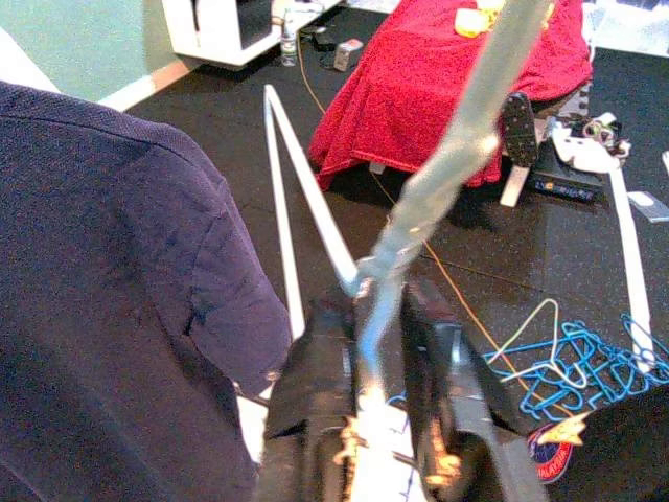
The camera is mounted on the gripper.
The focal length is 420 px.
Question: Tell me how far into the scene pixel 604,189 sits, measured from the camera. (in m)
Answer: 1.363 m

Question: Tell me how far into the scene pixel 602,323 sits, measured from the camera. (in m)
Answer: 1.010 m

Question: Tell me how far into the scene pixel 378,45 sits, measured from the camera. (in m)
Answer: 1.116 m

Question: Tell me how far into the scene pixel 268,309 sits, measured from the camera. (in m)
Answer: 0.356 m

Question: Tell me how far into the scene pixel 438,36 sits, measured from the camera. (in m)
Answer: 1.076 m

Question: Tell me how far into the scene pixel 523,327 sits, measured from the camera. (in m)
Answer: 1.001 m

